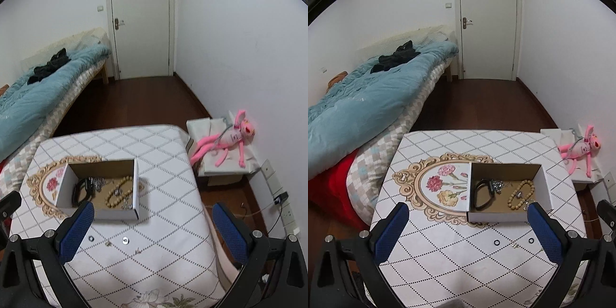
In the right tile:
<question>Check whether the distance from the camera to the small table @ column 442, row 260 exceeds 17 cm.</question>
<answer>Yes</answer>
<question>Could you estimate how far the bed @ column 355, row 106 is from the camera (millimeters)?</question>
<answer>397 mm</answer>
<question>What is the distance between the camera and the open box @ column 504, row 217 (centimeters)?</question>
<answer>26.4 cm</answer>
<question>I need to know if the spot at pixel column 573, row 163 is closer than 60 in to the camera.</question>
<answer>Yes</answer>
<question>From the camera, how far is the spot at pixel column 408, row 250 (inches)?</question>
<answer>10.1 in</answer>
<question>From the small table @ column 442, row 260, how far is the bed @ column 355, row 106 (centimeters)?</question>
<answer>54.5 cm</answer>
